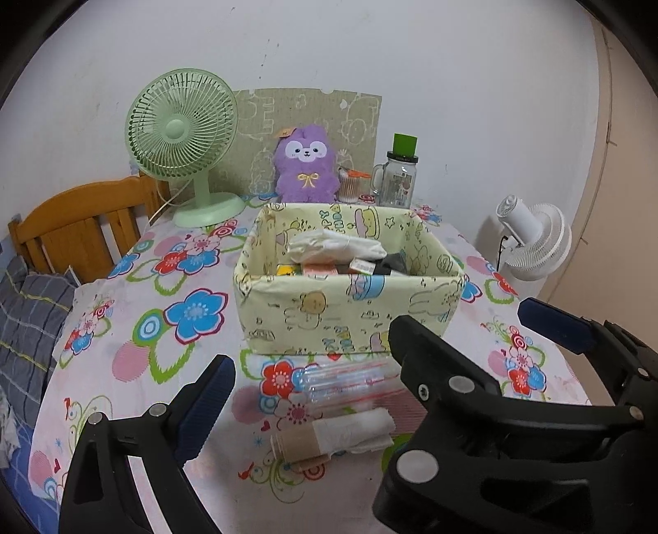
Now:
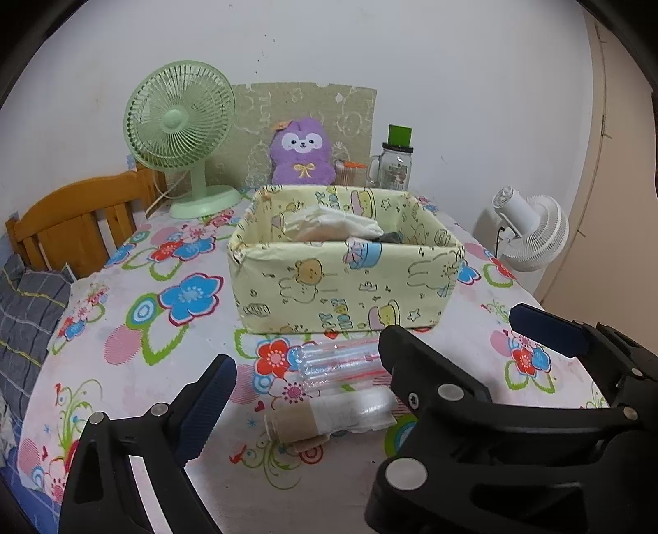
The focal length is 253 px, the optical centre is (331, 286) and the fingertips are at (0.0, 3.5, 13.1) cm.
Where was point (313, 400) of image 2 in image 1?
[315, 421]
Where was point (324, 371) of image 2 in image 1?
[326, 394]
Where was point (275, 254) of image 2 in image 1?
[280, 287]
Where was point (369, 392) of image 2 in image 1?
[369, 414]
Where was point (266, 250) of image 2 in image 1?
[271, 283]
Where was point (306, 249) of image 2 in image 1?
[310, 282]
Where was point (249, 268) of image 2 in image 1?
[254, 298]
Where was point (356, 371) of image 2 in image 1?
[357, 395]
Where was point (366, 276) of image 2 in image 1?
[368, 305]
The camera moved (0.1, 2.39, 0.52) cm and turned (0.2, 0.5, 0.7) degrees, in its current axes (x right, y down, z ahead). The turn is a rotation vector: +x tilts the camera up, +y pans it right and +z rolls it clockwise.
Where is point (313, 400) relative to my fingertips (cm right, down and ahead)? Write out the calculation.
In image 1: (315, 421)
Lens distortion: too large to triangulate
Estimated depth ~ 16.9 cm
Right of the camera ~ -1.3 cm
Down from the camera ~ 8.2 cm
From the fingertips = (right, down, depth) - fingertips = (-1.3, 8.2, 16.9) - (0.0, 3.5, 13.1) = (-1.3, 4.7, 3.8) cm
Would the fingertips close on that exact spot? no
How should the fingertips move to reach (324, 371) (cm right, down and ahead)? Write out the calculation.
In image 1: (326, 394)
Lens distortion: too large to triangulate
Estimated depth ~ 18.8 cm
Right of the camera ~ -0.5 cm
Down from the camera ~ 6.5 cm
From the fingertips = (right, down, depth) - fingertips = (-0.5, 6.5, 18.8) - (0.0, 3.5, 13.1) = (-0.5, 3.0, 5.7) cm
Would the fingertips close on that exact spot? no
